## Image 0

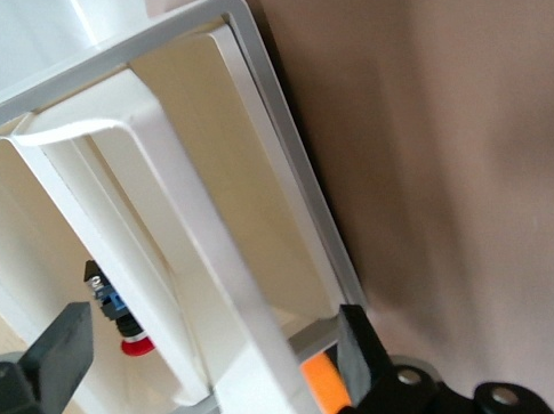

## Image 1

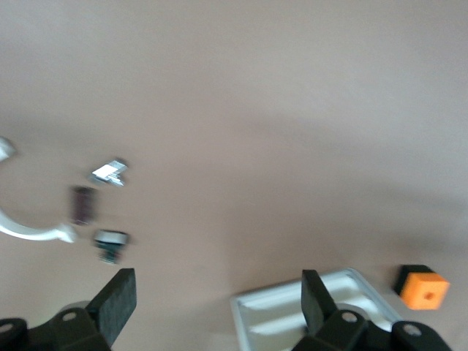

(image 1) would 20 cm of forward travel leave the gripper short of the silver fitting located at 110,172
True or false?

True

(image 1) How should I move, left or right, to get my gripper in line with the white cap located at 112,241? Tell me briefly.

Left!

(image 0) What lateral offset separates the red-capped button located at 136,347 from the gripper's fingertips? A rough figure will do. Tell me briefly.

7 cm left, roughly.

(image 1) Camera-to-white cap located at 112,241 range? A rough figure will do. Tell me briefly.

Roughly 50 cm.

